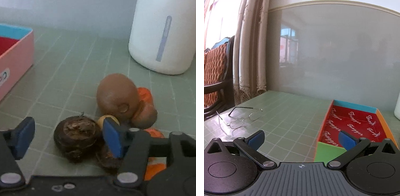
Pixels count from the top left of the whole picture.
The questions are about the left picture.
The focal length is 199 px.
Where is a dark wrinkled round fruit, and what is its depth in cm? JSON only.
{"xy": [78, 137], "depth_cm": 16.8}
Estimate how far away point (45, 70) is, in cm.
30.4
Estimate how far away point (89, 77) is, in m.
0.296
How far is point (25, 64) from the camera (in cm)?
28.7
